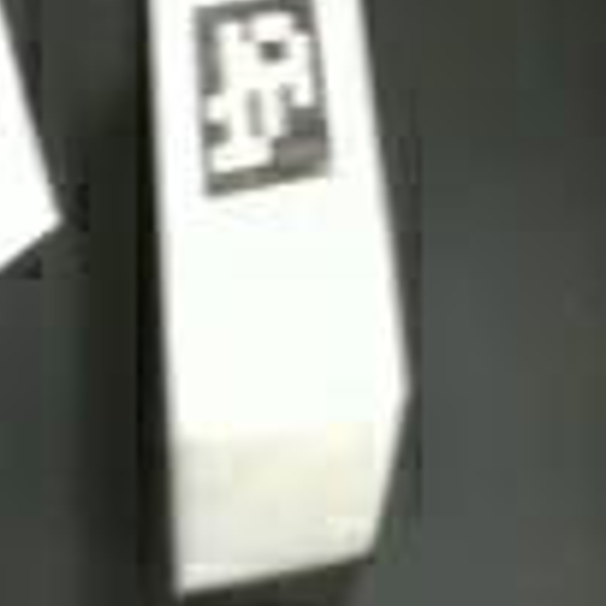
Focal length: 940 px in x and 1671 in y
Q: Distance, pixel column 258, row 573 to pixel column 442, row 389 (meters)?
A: 0.036 meters.
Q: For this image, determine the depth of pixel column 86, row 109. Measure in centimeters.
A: 16.7 centimeters.
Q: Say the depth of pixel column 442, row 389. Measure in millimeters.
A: 156 millimeters.
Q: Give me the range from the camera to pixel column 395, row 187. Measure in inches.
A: 6.6 inches.
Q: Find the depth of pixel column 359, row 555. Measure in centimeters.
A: 14.3 centimeters.
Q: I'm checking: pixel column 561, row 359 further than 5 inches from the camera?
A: Yes.
